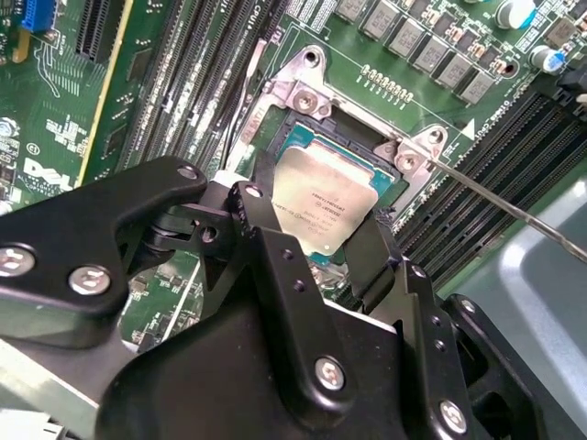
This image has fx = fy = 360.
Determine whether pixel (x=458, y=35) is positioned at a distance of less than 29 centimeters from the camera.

yes

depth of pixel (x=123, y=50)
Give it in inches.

4.0 inches

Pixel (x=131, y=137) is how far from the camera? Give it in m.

0.141 meters

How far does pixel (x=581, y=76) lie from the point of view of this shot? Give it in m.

0.110 meters

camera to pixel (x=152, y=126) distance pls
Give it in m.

0.139 meters

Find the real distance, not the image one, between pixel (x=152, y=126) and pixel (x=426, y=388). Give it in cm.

12.6 centimeters

